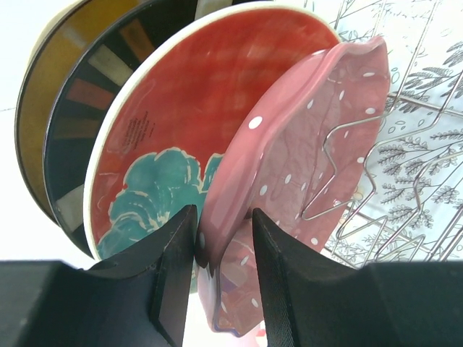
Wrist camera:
Prompt: Please report the left/right offset of the pink scalloped plate at (275,169) from the gripper. Roughly is fine.
Response: right by 30 millimeters

Prompt: What's the depth of the pink scalloped plate at (275,169) in this frame? Roughly is fine.
Response: 165 millimeters

